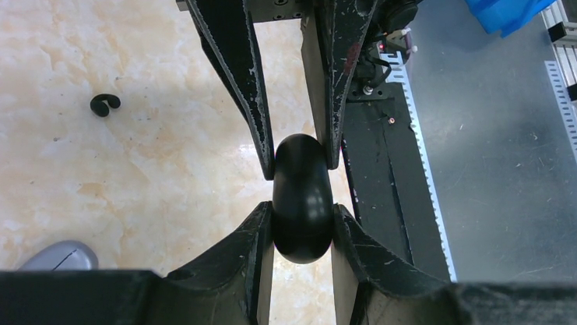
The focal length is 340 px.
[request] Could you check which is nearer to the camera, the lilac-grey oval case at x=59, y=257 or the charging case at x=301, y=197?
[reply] charging case
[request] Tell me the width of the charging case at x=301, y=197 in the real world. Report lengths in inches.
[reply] 0.9
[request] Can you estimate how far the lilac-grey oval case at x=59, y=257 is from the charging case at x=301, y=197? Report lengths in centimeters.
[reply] 25.6
